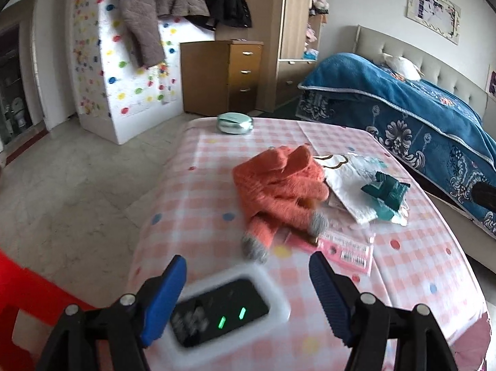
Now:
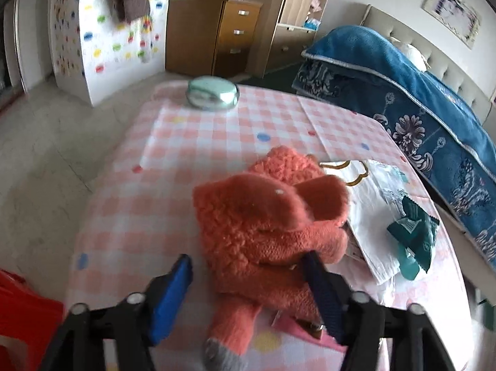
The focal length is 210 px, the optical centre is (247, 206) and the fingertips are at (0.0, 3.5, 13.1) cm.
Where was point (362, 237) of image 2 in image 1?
[342, 195]
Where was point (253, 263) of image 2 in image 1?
[268, 197]
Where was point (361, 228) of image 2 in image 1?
[341, 190]
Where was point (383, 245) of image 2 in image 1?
[360, 200]
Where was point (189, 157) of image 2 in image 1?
[225, 161]
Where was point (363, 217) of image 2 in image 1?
[342, 185]
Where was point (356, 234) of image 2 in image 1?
[337, 193]
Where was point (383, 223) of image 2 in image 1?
[359, 187]
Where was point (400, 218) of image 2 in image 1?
[371, 182]
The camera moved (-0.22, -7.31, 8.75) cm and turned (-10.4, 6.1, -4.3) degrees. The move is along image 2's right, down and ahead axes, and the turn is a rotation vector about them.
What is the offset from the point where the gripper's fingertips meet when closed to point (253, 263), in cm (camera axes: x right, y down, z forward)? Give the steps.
Same point in image 1: (268, 197)
Lens distortion: small
Corrected for the turn = (268, 197) rotated by (10.4, -6.1, 4.3) degrees = (248, 159)
Parallax in y = 159 - 263 = -104 px
Pixels from centre = 159 - 206 = -47 px
Depth = (focal length * move down - pixels from centre * move ahead) / parallax = (210 * (-7.31) - (-47) * 8.75) / (-104) = (-1535.1 - (-411.25)) / (-104) = -1123.85 / (-104) = 10.8 cm
Right of the camera = (x - centre x) * depth / focal length = (253 - 247) * 10.8 / 210 = 0.3 cm
Down from the camera = (y - centre y) * depth / focal length = (263 - 206) * 10.8 / 210 = 2.9 cm
Offset = (right, down, depth) - fingertips = (0.3, 2.9, 10.8) - (0.0, 3.5, 13.1) = (0.3, -0.6, -2.3) cm
Between the fingers? yes
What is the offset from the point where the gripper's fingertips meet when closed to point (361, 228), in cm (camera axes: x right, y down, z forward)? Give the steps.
Same point in image 1: (341, 190)
Lens distortion: large, but it mostly cancels out here
Corrected for the turn = (341, 190) rotated by (10.4, -6.1, 4.3) degrees = (320, 158)
Parallax in y = 158 - 228 = -70 px
Pixels from centre = 158 - 206 = -48 px
Depth = (focal length * move down - pixels from centre * move ahead) / parallax = (210 * (-7.31) - (-48) * 8.75) / (-70) = (-1535.1 - (-420)) / (-70) = -1115.1 / (-70) = 15.9 cm
Right of the camera ~ 9.6 cm
Down from the camera ~ 1.9 cm
Offset = (right, down, depth) - fingertips = (9.6, 1.9, 15.9) - (0.0, 3.5, 13.1) = (9.6, -1.6, 2.8) cm
Between the fingers? no
